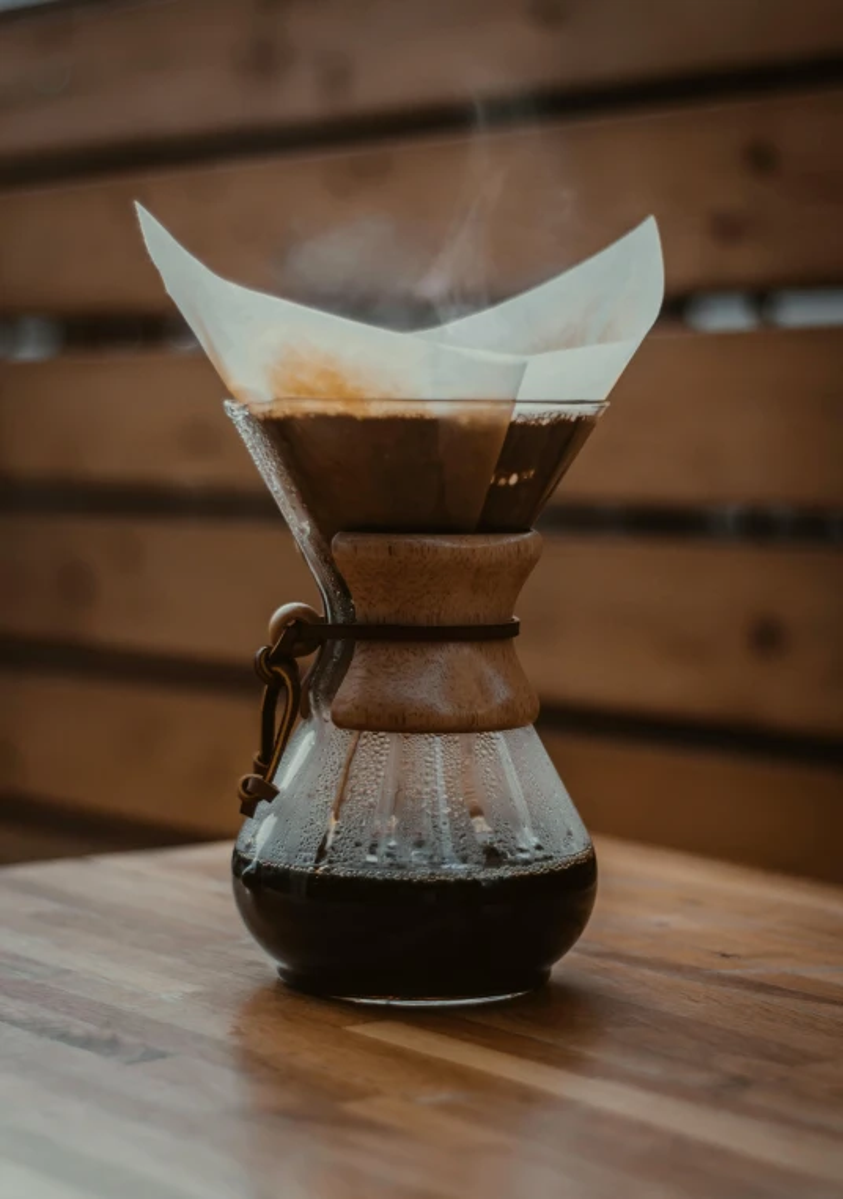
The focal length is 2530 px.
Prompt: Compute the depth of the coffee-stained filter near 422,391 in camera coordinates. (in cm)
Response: 89.4 centimeters

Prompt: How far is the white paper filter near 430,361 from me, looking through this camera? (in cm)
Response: 89.0 centimeters

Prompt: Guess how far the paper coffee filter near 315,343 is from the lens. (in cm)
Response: 91.0 centimeters

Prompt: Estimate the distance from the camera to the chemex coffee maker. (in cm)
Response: 91.1 centimeters

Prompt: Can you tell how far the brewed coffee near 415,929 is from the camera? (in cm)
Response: 88.8 centimeters

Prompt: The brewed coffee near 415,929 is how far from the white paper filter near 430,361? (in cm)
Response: 19.9 centimeters

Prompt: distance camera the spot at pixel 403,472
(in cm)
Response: 89.7 centimeters

